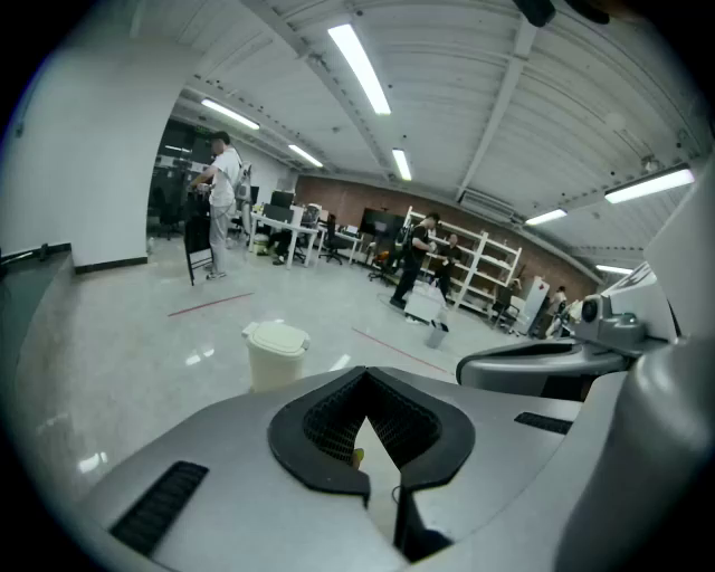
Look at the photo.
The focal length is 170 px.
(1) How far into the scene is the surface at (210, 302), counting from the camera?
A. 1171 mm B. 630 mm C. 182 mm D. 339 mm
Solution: A. 1171 mm
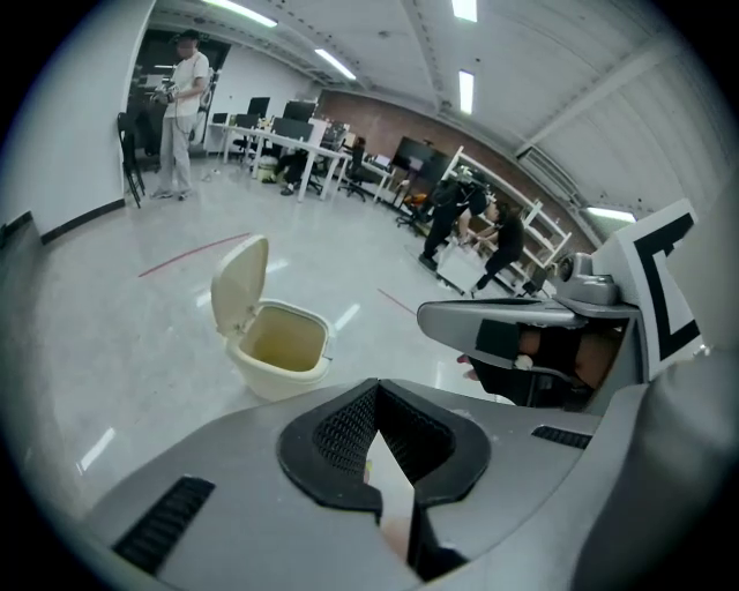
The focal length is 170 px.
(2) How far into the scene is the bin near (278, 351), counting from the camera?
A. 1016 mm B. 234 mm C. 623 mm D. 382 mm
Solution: C. 623 mm
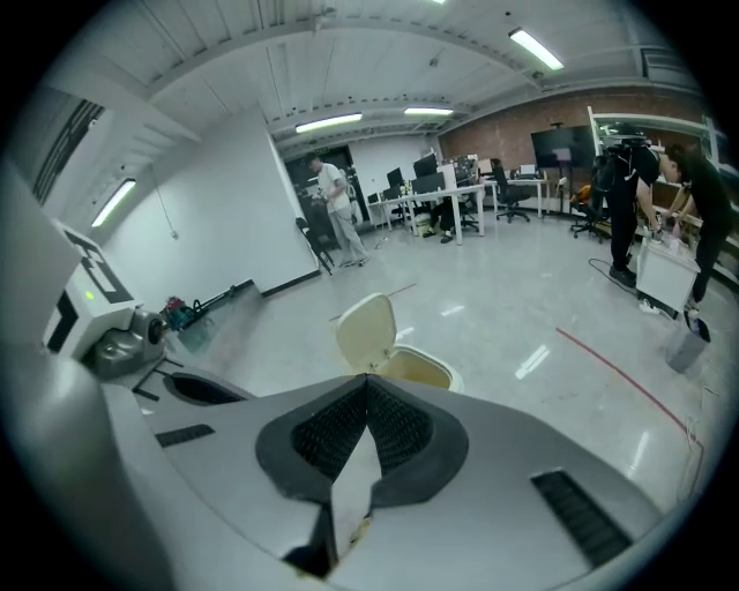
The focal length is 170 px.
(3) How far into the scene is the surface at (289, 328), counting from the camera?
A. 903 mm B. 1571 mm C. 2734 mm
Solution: B. 1571 mm
